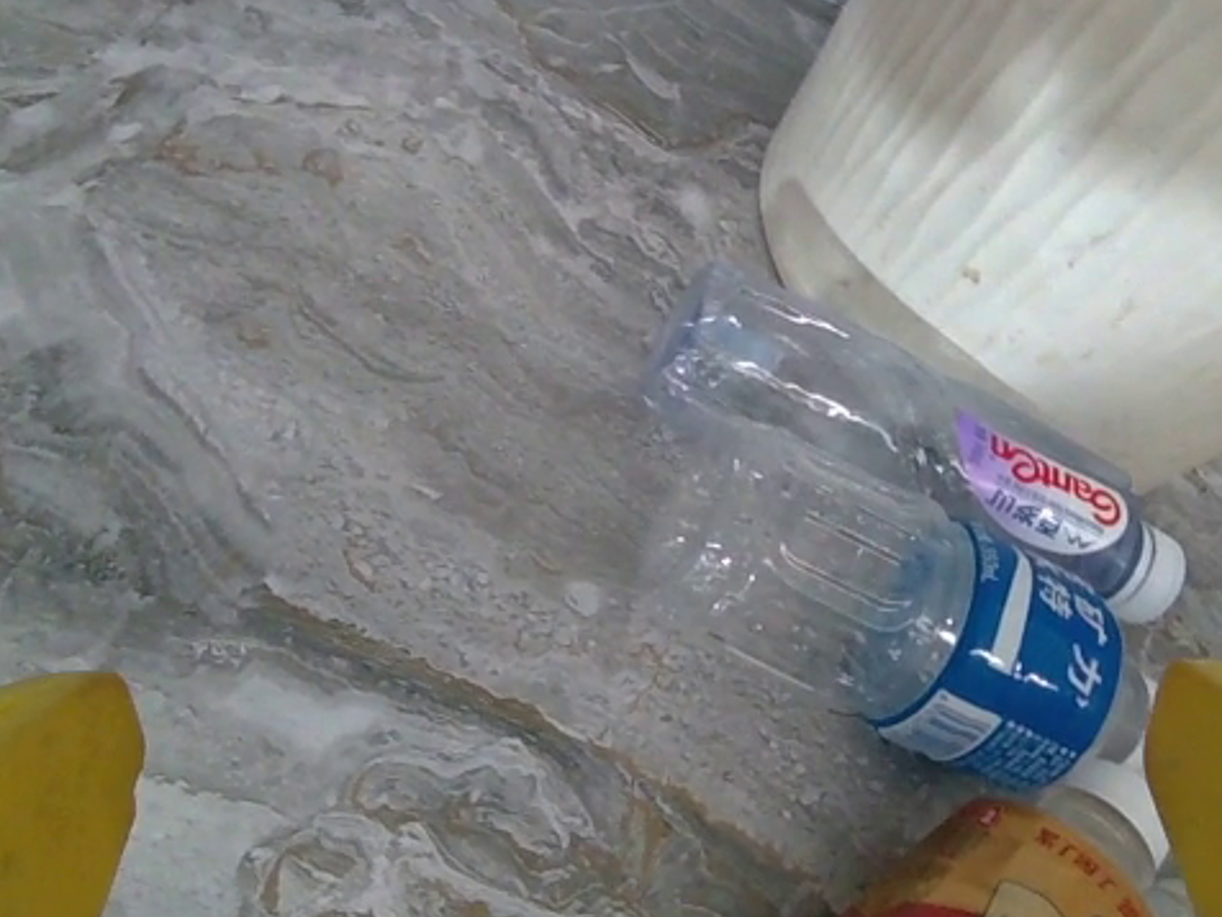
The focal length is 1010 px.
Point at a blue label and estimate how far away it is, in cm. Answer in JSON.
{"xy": [1017, 705], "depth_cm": 25.2}
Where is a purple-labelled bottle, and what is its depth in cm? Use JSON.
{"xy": [756, 355], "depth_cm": 29.5}
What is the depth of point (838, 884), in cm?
26.5
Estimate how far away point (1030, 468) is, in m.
0.302
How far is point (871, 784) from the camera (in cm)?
28.5
